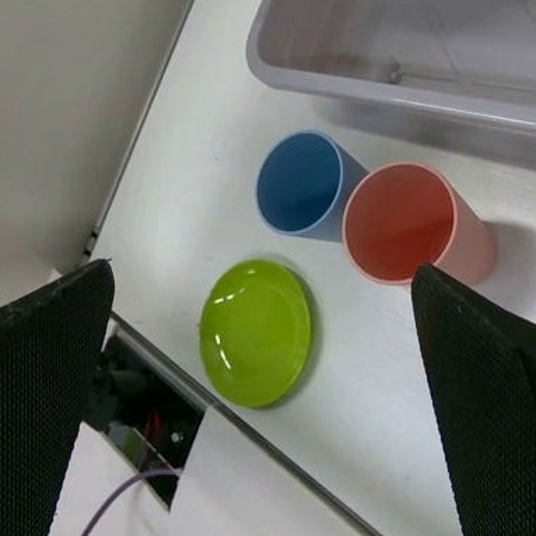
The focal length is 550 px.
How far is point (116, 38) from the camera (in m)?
0.813
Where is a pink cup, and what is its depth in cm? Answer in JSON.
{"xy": [407, 220], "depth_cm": 44.5}
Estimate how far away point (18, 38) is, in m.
0.719
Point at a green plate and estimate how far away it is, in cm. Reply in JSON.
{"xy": [256, 314], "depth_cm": 58.9}
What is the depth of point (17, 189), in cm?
77.6
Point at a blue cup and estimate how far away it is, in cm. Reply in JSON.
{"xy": [308, 178], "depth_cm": 49.2}
